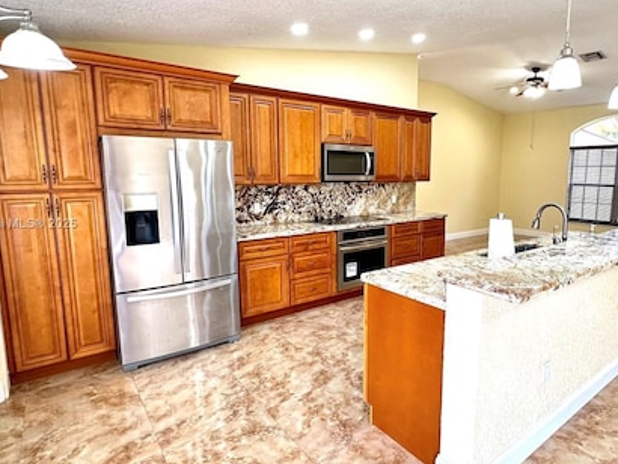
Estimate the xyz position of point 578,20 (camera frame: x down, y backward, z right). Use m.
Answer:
(-2.14, -3.65, 2.72)

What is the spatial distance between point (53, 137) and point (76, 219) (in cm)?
56

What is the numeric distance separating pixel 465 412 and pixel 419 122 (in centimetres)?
422

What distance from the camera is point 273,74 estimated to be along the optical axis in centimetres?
444

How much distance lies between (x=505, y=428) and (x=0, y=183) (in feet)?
10.8

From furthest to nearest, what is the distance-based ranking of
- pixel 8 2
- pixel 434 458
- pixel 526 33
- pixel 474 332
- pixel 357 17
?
pixel 526 33 > pixel 357 17 > pixel 8 2 > pixel 434 458 > pixel 474 332

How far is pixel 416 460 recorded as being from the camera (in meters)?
2.05

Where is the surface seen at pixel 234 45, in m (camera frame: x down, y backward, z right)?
(-1.88, -4.16, -0.70)

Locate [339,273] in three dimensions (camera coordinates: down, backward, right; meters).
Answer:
(0.45, -4.37, 0.38)

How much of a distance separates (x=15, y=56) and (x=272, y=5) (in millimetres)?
1915

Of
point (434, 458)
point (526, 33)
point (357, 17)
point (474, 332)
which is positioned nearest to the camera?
point (474, 332)

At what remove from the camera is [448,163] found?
7432 mm

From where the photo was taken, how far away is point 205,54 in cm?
411

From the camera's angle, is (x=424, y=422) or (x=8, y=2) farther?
(x=8, y=2)

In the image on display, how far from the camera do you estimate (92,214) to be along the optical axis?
3.11 m

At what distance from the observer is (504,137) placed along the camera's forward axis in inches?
333

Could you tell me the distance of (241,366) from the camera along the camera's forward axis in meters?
3.20

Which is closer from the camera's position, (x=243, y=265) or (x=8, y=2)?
(x=8, y=2)

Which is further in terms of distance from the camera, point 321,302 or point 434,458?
point 321,302

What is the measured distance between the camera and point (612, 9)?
3.34m

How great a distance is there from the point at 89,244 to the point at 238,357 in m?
1.37

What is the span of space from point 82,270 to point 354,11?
2.86 metres

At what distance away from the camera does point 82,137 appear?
3000 mm
